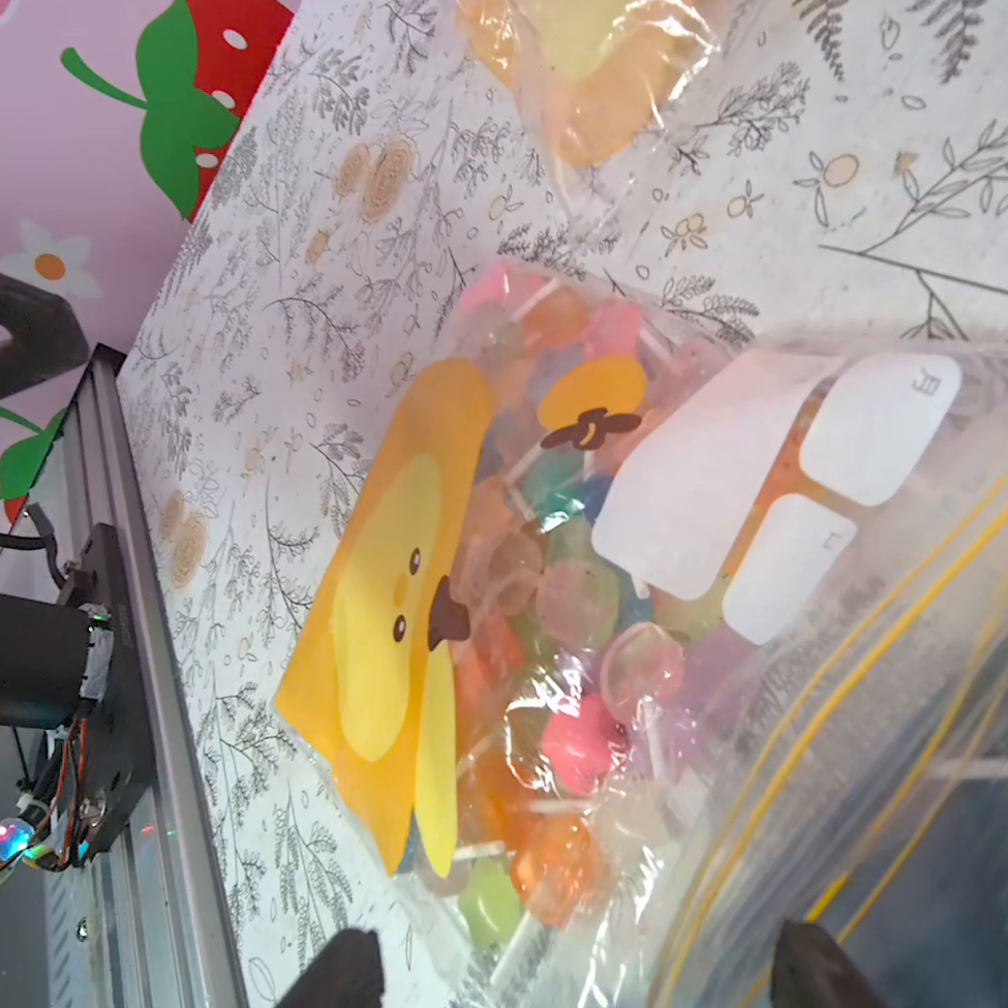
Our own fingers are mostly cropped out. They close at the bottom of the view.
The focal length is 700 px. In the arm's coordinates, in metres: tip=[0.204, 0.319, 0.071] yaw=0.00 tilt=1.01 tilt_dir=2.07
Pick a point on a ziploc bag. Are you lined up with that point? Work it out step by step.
Ziploc bag: pixel (594, 43)
Where the gripper would land if it went straight down: (756, 943)
Error right in the picture ~ -0.027 m
Error up in the picture ~ 0.254 m
Picture right, in the arm's axes = (cos(yaw), sin(yaw)) = (cos(0.00), sin(0.00)) = (1.000, 0.000)
Picture up, in the arm's axes = (-sin(yaw), cos(yaw)) = (0.000, 1.000)
Move = error right * picture right + error up * picture up = -0.027 * (1.000, 0.000) + 0.254 * (0.000, 1.000) = (-0.027, 0.254) m
Goal = tip + move = (0.204, 0.319) + (-0.027, 0.254) = (0.177, 0.573) m
Distance to move = sqrt((-0.027)**2 + 0.254**2) = 0.255 m
Lined up (within 0.02 m)? 0.255 >= 0.02, so no
